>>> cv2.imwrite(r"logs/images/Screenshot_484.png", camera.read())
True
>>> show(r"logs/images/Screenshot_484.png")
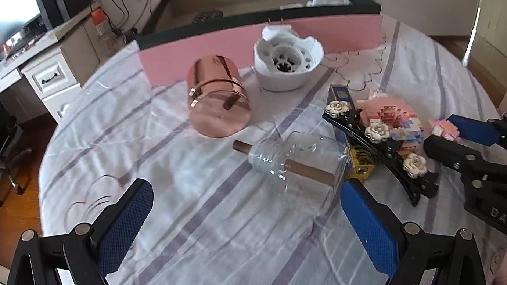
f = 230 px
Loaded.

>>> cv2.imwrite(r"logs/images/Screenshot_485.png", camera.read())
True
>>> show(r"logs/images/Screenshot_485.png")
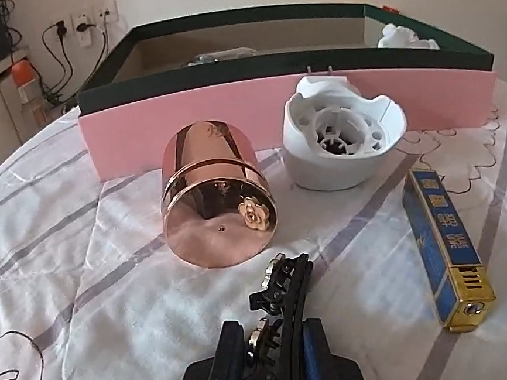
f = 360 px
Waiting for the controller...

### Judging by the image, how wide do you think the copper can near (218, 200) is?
1.6in.

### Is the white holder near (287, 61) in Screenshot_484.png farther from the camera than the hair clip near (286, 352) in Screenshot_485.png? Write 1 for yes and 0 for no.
1

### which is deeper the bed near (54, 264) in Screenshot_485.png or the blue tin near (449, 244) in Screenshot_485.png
The bed.

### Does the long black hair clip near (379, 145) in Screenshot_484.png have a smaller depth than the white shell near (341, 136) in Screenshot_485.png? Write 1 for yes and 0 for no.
1

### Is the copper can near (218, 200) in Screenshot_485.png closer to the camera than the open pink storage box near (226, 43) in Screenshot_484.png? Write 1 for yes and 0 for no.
1

